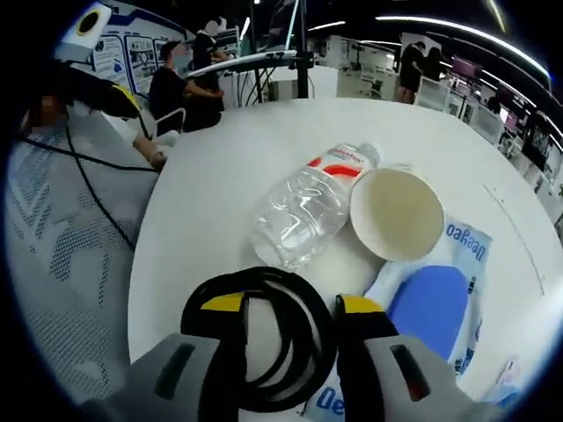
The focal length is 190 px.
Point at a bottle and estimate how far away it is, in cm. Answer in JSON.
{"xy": [303, 210], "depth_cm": 12.6}
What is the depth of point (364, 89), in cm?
358.3
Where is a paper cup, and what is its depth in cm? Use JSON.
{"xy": [398, 215], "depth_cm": 11.3}
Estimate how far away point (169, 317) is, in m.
0.111
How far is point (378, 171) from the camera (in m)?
0.111
